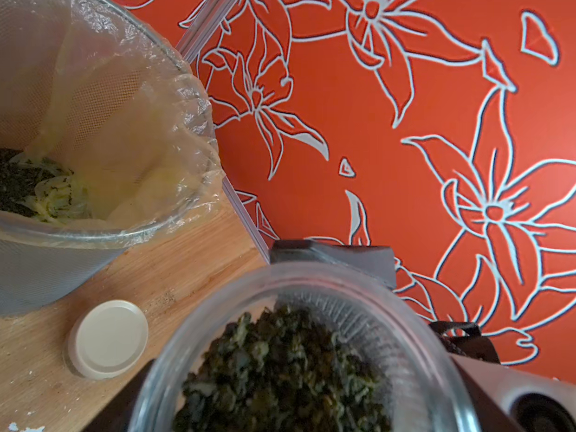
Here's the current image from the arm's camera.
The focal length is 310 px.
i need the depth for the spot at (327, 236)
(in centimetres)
About 74 cm.

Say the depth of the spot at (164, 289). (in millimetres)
About 547 mm.

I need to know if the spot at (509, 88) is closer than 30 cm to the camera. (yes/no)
No.

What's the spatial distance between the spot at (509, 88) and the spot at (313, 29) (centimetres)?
About 37 cm.

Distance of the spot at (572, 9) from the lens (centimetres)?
About 41 cm.

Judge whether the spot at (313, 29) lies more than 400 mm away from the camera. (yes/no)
Yes.

